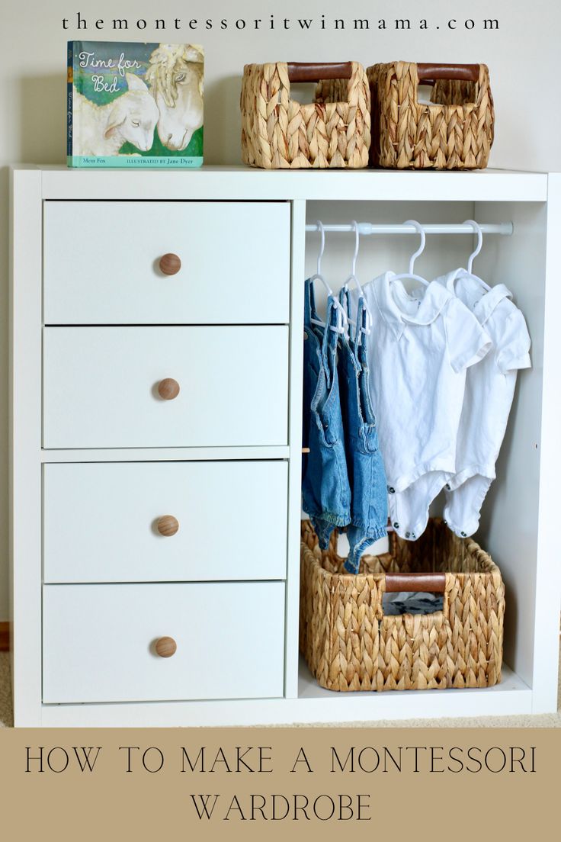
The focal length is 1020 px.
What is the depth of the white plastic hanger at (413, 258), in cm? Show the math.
Opposite edges: (413, 220), (402, 281)
True size ~ 12.9 cm
Size in pixels = sqrt((413 - 402)**2 + (281 - 220)**2) = 62 px
Depth = focal length * true size / size in pixels = 1020 * 12.9 / 62 = 212.2 cm
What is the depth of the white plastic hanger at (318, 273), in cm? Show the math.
Opposite edges: (319, 220), (338, 333)
True size ~ 22.7 cm
Size in pixels = sqrt((338 - 319)**2 + (333 - 220)**2) = 115 px
Depth = focal length * true size / size in pixels = 1020 * 22.7 / 115 = 201.3 cm
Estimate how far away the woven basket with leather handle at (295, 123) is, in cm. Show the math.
Opposite edges: (240, 116), (371, 116)
True size ~ 25.8 cm
Size in pixels = 371 - 240 = 131 px
Depth = focal length * true size / size in pixels = 1020 * 25.8 / 131 = 200.9 cm
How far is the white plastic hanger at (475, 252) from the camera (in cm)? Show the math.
Opposite edges: (472, 219), (472, 276)
True size ~ 11.7 cm
Size in pixels = 276 - 219 = 57 px
Depth = focal length * true size / size in pixels = 1020 * 11.7 / 57 = 209.4 cm
